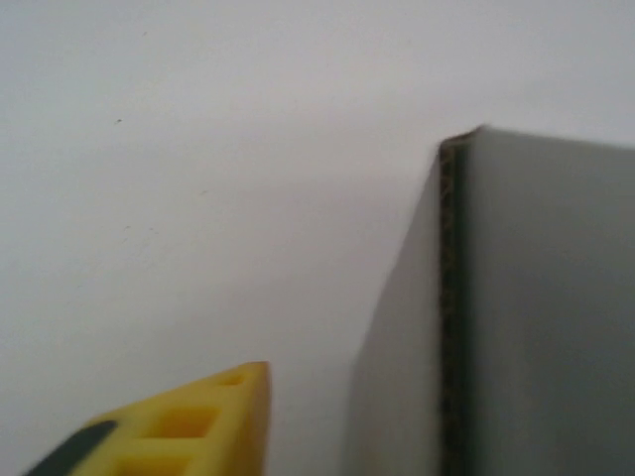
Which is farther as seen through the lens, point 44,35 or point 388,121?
point 44,35

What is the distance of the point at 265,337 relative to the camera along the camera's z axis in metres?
0.135

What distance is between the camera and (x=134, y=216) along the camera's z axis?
16.1cm

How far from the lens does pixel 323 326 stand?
0.454 feet

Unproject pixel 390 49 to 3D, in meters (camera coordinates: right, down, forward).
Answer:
(0.045, -0.111, 0.227)

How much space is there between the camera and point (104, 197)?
0.543ft

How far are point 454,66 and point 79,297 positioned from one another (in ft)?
0.716

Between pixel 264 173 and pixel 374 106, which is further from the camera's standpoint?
pixel 374 106

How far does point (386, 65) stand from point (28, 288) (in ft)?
0.661

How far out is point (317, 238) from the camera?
0.516ft

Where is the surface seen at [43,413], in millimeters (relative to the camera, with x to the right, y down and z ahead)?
(-85, 55, 121)

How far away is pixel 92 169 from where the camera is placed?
174 mm

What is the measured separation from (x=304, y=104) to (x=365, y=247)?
88 mm

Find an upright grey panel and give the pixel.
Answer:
(546,317)

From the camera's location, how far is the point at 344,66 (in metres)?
0.216

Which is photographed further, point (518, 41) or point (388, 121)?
point (518, 41)

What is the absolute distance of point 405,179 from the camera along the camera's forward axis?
6.89 inches
